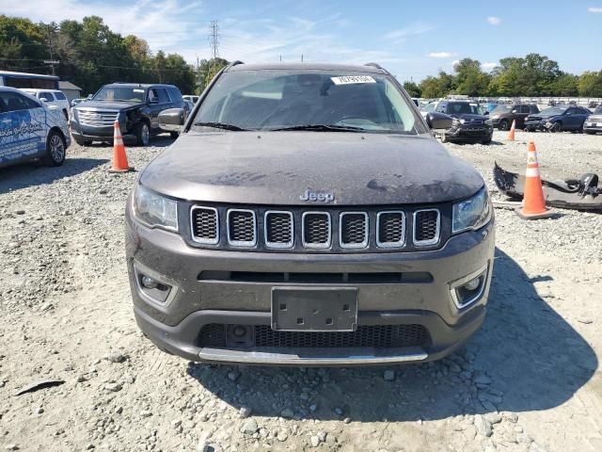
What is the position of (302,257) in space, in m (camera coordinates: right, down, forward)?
(0.01, 0.13, 2.06)

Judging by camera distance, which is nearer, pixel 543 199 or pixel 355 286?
pixel 355 286

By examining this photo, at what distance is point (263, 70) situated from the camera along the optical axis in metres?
3.85

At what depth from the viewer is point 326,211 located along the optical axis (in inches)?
82.4

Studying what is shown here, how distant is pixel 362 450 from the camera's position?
2.21 metres

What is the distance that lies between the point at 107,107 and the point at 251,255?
13.0 metres

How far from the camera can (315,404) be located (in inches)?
99.5

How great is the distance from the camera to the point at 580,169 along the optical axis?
37.9 ft

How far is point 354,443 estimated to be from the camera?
2262 millimetres

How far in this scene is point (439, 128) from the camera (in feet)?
12.7

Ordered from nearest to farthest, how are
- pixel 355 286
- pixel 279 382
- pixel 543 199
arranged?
pixel 355 286 → pixel 279 382 → pixel 543 199

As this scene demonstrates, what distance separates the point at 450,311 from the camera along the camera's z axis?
223 cm

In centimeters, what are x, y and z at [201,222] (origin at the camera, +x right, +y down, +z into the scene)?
(-44, -1, 214)

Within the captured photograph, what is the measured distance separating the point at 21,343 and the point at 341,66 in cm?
313

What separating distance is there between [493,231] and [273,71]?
2219 mm

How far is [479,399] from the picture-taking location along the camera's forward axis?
257 cm

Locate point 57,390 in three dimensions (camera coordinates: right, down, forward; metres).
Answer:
(-1.32, 0.89, 2.62)

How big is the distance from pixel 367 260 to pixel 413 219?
0.92 ft

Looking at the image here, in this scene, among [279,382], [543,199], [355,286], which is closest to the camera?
[355,286]

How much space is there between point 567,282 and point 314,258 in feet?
10.1

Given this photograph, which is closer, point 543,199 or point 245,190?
point 245,190

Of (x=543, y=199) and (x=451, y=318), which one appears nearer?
(x=451, y=318)

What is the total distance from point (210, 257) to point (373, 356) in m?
0.86
